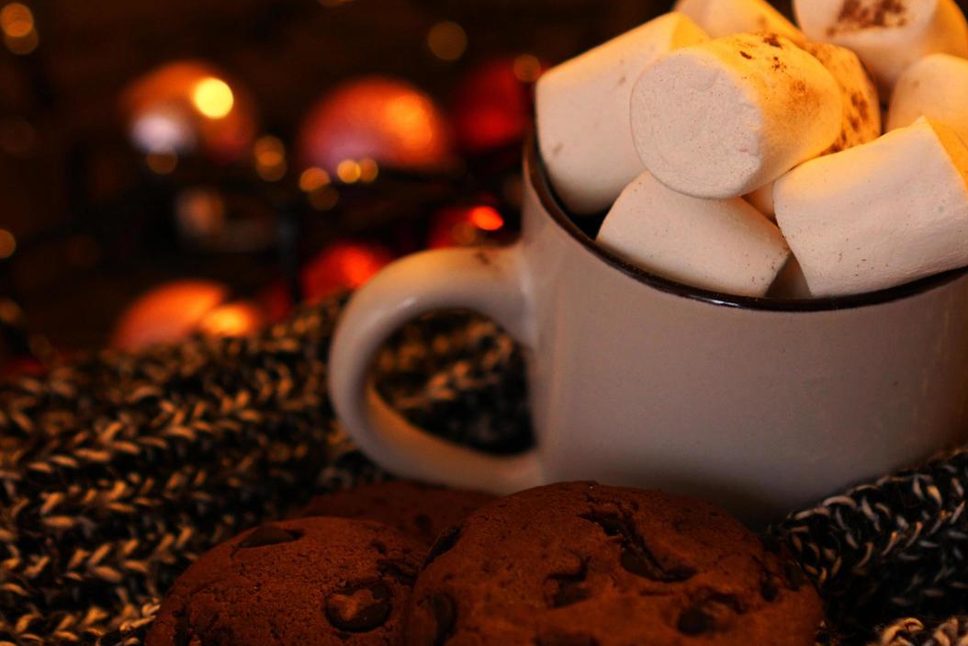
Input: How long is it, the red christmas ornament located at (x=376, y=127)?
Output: Approximately 43 mm.
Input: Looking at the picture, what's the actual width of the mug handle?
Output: 39 mm or so.
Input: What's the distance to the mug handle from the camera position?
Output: Its depth is about 321 mm.
